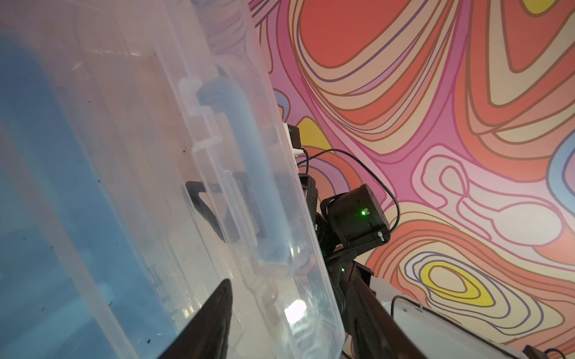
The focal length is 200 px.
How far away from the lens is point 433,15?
1.060 feet

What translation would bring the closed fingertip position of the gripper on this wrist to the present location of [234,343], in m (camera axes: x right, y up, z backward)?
(-0.063, -0.131, -0.138)

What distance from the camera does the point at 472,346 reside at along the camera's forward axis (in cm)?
22.5

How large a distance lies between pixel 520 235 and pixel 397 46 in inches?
15.63

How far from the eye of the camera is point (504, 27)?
0.298 meters

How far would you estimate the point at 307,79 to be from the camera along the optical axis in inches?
16.82

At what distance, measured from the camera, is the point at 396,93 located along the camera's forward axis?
0.374 meters

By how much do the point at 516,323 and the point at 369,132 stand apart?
0.497m

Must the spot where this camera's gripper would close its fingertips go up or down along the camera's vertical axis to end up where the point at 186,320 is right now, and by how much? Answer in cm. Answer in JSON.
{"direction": "down", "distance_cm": 12.7}

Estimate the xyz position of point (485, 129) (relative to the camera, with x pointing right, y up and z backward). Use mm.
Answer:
(333, 74, -341)

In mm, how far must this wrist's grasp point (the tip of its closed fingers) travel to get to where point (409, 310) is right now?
232

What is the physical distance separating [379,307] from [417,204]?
0.421m

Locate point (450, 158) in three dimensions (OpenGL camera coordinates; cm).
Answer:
(30.0, 3.2, -37.3)

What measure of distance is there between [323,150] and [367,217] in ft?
0.809

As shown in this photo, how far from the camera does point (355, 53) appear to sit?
0.379 m

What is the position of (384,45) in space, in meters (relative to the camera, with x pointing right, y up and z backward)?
(0.170, 0.218, -0.360)

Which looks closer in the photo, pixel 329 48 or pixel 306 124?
pixel 329 48

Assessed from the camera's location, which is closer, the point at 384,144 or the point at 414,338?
the point at 414,338

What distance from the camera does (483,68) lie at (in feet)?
1.047

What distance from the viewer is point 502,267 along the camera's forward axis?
1.314 feet

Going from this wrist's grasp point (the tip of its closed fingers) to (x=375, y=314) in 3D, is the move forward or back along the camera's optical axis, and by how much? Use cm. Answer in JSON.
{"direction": "back", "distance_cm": 2.3}

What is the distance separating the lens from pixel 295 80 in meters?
0.436

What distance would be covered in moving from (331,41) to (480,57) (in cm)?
24.2

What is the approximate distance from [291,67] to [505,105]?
37.7cm

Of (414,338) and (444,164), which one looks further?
(444,164)
